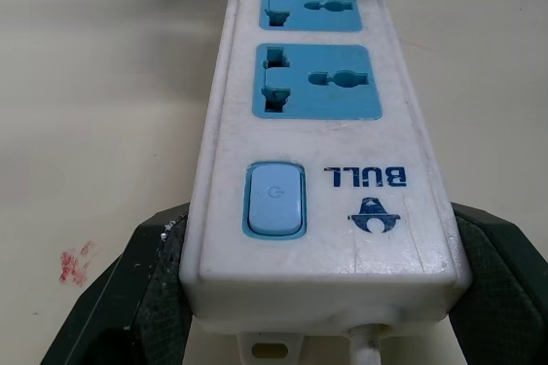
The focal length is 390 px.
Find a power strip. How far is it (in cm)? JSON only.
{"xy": [322, 234], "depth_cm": 7.6}
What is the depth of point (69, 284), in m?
0.10
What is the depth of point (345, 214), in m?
0.08
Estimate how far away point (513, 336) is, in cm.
6.3
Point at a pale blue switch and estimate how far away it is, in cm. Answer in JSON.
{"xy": [274, 209], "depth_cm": 7.8}
